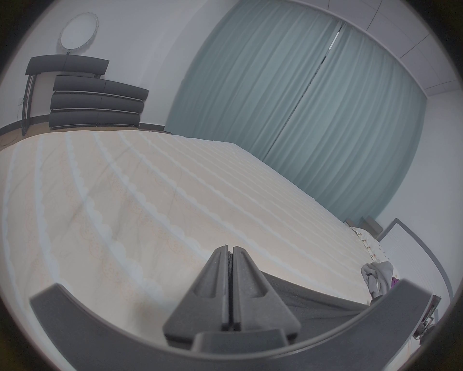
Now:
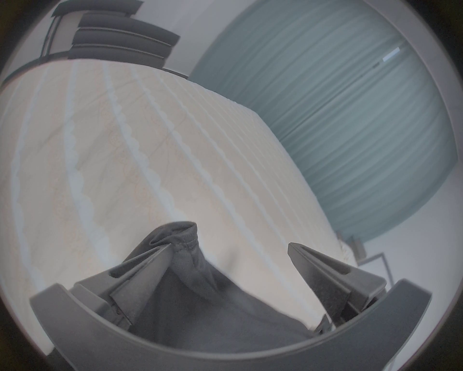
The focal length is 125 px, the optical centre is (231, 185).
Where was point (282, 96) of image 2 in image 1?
[251, 121]
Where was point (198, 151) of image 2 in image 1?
[202, 199]
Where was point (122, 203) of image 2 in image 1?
[162, 256]
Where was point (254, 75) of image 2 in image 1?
[222, 109]
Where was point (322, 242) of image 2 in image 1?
[333, 236]
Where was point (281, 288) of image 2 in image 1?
[308, 286]
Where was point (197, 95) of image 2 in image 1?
[182, 147]
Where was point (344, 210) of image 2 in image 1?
[344, 198]
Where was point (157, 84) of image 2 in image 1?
[147, 147]
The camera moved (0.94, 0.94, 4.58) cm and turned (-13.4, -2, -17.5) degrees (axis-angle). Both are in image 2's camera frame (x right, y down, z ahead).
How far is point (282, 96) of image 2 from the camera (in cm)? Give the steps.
Same point in image 1: (251, 121)
Lens distortion: too large to triangulate
Estimated depth ≈ 103.1 cm
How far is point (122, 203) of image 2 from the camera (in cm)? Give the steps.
Same point in image 1: (162, 256)
Lens distortion: too large to triangulate
Estimated depth ≈ 9.6 cm
